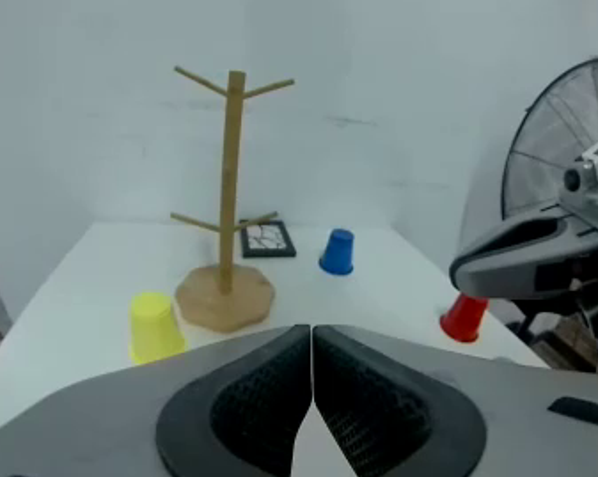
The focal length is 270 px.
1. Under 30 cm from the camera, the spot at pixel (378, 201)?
No.
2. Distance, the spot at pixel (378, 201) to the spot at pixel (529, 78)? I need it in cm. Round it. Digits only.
76
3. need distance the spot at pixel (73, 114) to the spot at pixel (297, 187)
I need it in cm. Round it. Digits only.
56
